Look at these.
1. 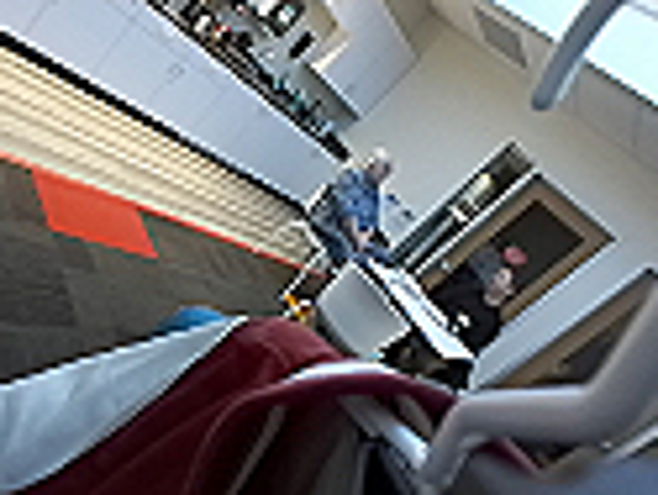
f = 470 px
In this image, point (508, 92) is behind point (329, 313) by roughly 2.79 m.
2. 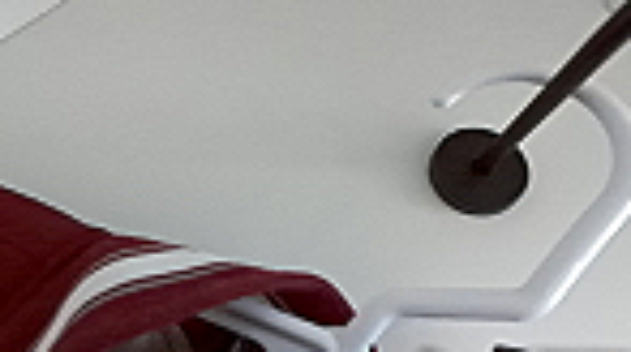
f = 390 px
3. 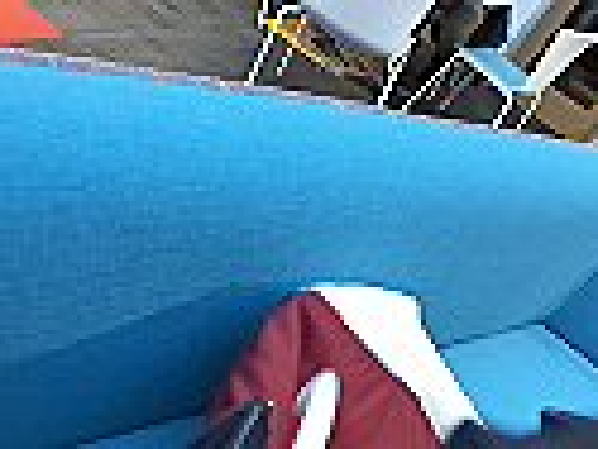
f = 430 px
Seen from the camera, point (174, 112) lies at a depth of 0.29 m.
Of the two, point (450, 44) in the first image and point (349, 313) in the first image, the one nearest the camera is point (349, 313) in the first image.
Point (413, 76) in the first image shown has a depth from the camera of 5.80 m.
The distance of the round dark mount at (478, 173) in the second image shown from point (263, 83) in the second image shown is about 0.14 m.
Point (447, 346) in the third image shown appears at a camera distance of 0.66 m.
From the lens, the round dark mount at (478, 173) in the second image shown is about 0.23 m away.
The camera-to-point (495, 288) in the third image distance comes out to 0.60 m.
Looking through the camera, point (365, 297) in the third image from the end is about 2.51 m away.
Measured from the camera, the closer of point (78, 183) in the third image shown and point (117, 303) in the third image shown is point (78, 183) in the third image shown.
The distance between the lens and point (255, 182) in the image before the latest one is 0.23 m.
